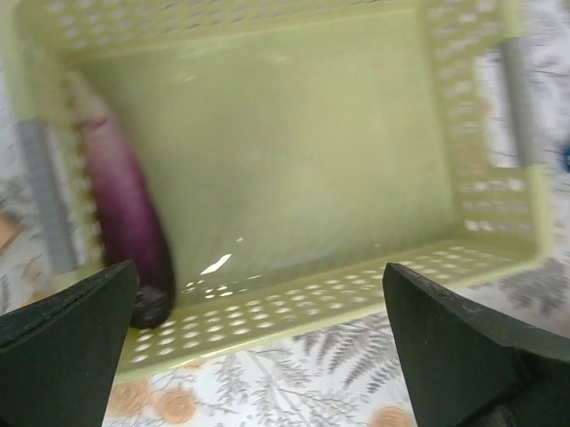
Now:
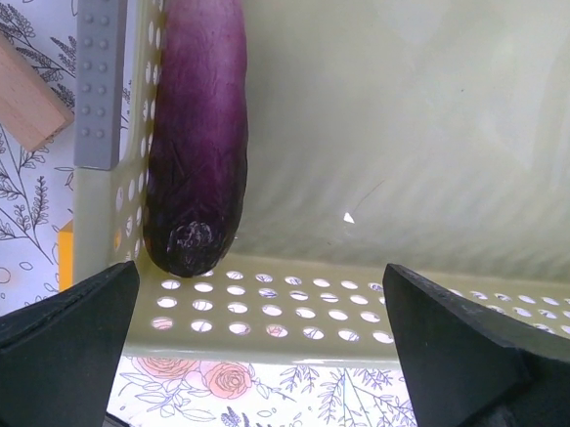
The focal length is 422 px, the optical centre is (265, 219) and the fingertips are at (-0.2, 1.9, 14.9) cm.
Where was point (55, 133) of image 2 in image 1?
[9, 241]
